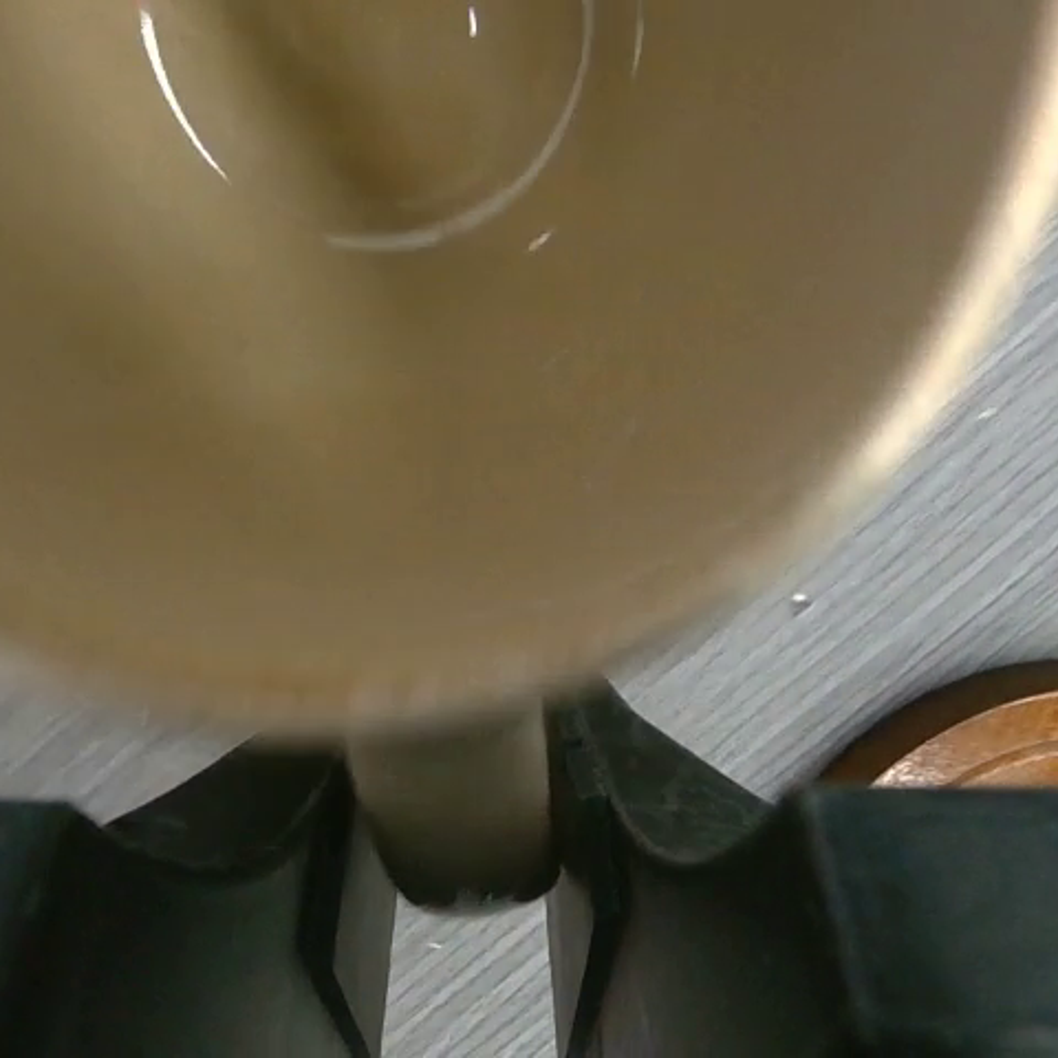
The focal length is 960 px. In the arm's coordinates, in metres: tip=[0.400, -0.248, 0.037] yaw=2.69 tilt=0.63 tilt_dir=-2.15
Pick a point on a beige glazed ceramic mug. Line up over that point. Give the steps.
Beige glazed ceramic mug: at (461, 265)
Where the gripper would land: (461, 615)
Offset right in the picture ≈ 0.000 m
Offset up in the picture ≈ 0.058 m
Picture right, in the arm's axes = (cos(yaw), sin(yaw)) = (cos(2.69), sin(2.69)) = (-0.900, 0.436)
Picture up, in the arm's axes = (-sin(yaw), cos(yaw)) = (-0.436, -0.900)
Move = offset right × picture right + offset up × picture up = 0.000 × (-0.900, 0.436) + 0.058 × (-0.436, -0.900) = (-0.025, -0.052) m
Target = tip + move = (0.400, -0.248) + (-0.025, -0.052) = (0.375, -0.300) m
Length of the move = √((-0.025)² + (-0.052)²) = 0.058 m
Lined up to begin with (within 0.02 m)? 0.058 ≥ 0.02, so no
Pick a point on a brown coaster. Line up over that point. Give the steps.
Brown coaster: at (1052, 721)
Where the gripper would land: (461, 615)
Offset right in the picture ≈ 0.107 m
Offset up in the picture ≈ -0.021 m
Picture right, in the arm's axes = (cos(yaw), sin(yaw)) = (cos(2.69), sin(2.69)) = (-0.900, 0.436)
Picture up, in the arm's axes = (-sin(yaw), cos(yaw)) = (-0.436, -0.900)
Move = offset right × picture right + offset up × picture up = 0.107 × (-0.900, 0.436) + (-0.021) × (-0.436, -0.900) = (-0.087, 0.066) m
Target = tip + move = (0.400, -0.248) + (-0.087, 0.066) = (0.313, -0.182) m
Length of the move = √((-0.087)² + 0.066²) = 0.109 m
Lined up to begin with (within 0.02 m)? 0.109 ≥ 0.02, so no
